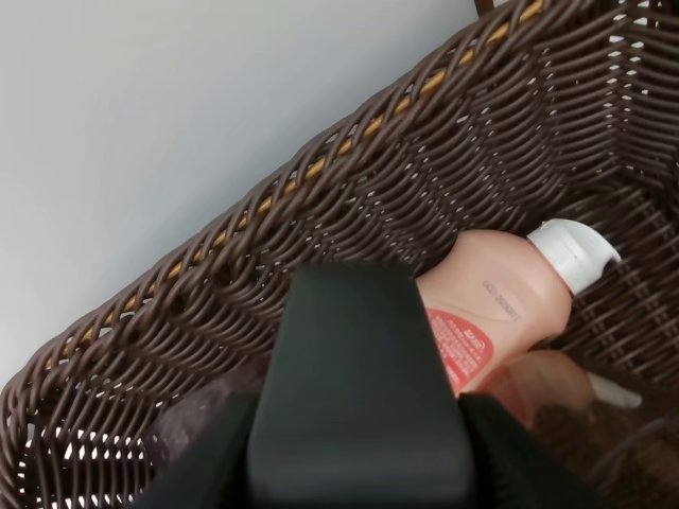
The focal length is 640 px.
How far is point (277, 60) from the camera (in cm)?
27.7
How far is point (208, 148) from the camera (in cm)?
29.0
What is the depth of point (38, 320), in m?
0.32
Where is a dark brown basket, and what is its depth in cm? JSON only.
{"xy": [541, 116], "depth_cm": 22.6}
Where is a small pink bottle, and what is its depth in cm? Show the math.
Position in the image: (499, 296)
Edge pixels: (477, 230), (545, 336)
Apparent span = sqrt((545 - 477)^2 + (336 - 230)^2) = 126 px
Real span ≈ 4.6 cm
Depth = focal length * real span / apparent span = 640 * 4.6 / 126 = 23.4 cm
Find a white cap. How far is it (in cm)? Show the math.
Position in the image: (574, 248)
Edge pixels: (552, 220), (599, 277)
Apparent span = sqrt((599 - 552)^2 + (277 - 220)^2) = 74 px
Real span ≈ 2.6 cm
Depth = focal length * real span / apparent span = 640 * 2.6 / 74 = 22.5 cm
